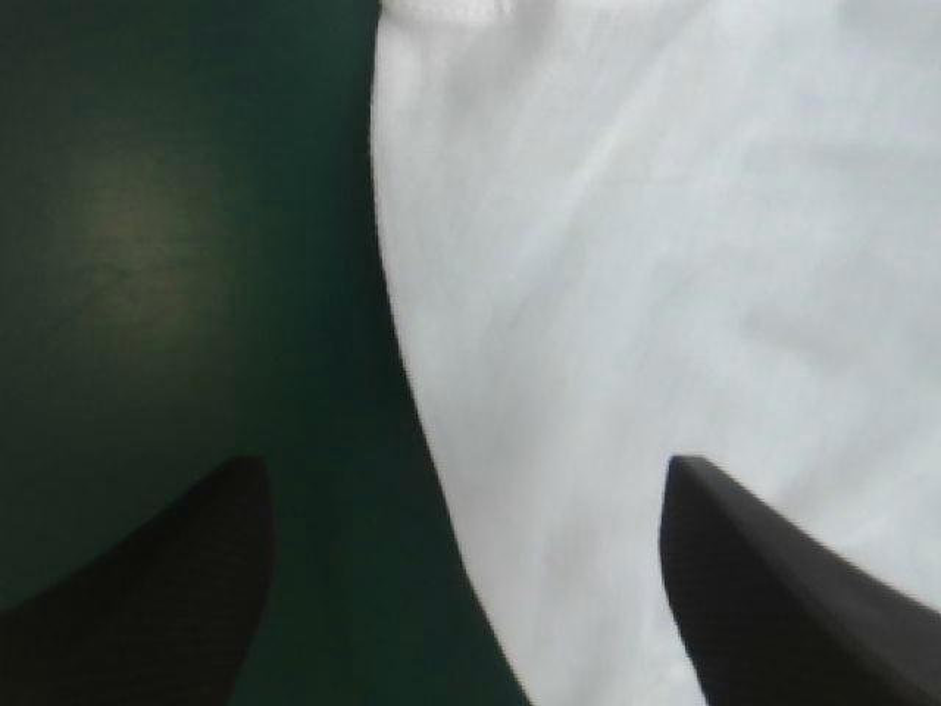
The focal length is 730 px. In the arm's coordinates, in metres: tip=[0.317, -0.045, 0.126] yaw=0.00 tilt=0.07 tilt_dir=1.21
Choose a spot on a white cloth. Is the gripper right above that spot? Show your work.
White cloth: pixel (662, 209)
Spot straight below the gripper: (464, 388)
Offset right in the image ≈ 0.044 m
Offset up in the image ≈ 0.041 m
Image right, in the arm's axes = (cos(yaw), sin(yaw)) = (cos(0.00), sin(0.00)) = (1.000, 0.000)
Image up, in the arm's axes = (-sin(yaw), cos(yaw)) = (0.000, 1.000)
Move = offset right * image right + offset up * image up = 0.044 * (1.000, 0.000) + 0.041 * (0.000, 1.000) = (0.044, 0.041) m
New position = tip + move = (0.317, -0.045) + (0.044, 0.041) = (0.361, -0.004) m
Length of the move = sqrt(0.044^2 + 0.041^2) = 0.060 m
Lined up (within 0.02 m)? 0.060 >= 0.02, so no
